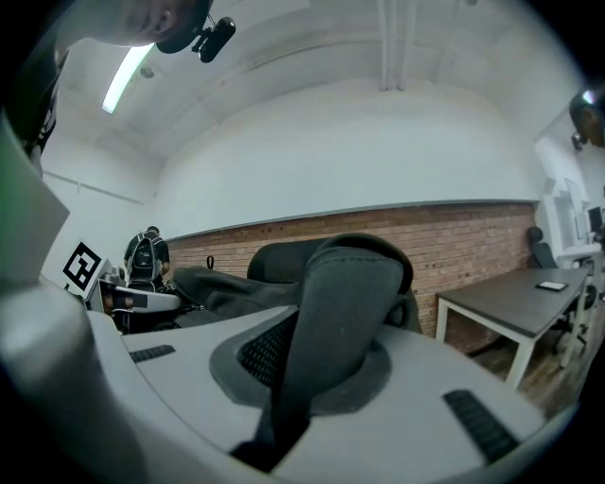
Query: Which is nearer in depth, pixel [323, 236] or pixel [236, 331]? Tell me briefly.
Result: Pixel [236, 331].
Query: Work out how far pixel [261, 220] is from the camera's viewpoint. Tell me briefly.
Result: About 1109 mm.
Query: what depth is pixel [331, 182] at
Tell me briefly.
Result: Around 975 mm.
Query: Let me know the depth of pixel [433, 250]. Tell me briefly.
Result: Roughly 828 mm.
Query: Pixel [433, 250] is how far from pixel [350, 212]? Tell me briefly.
Result: 693 mm
Query: For this image, determine the depth of pixel [271, 158]. Tell me briefly.
Result: About 1145 mm.
Query: Can you tell how far pixel [350, 212] is from the camera? Tell me briefly.
Result: About 1036 mm.
Query: distance pixel [331, 182] and pixel [271, 158]
Answer in a sentence.
Result: They're about 596 mm apart.
